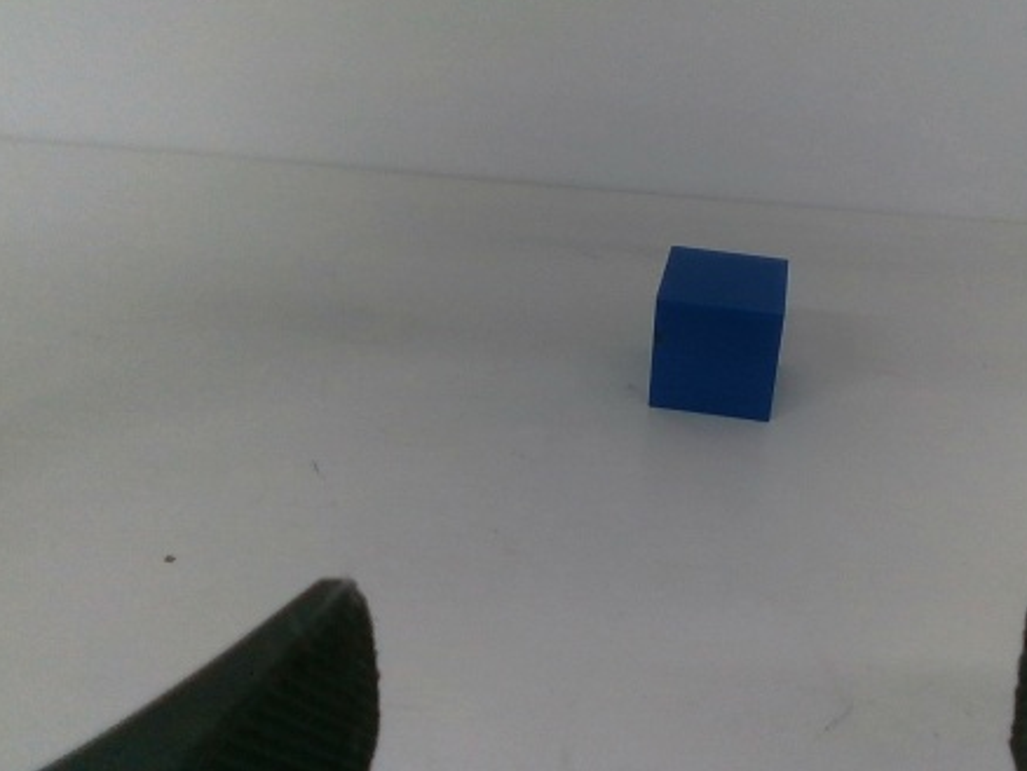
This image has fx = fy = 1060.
width across the blue cube (inches): 2.0
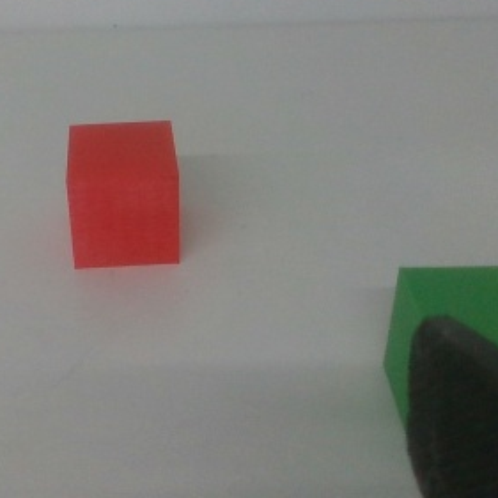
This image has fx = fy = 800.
width across the red cube (inches): 2.0
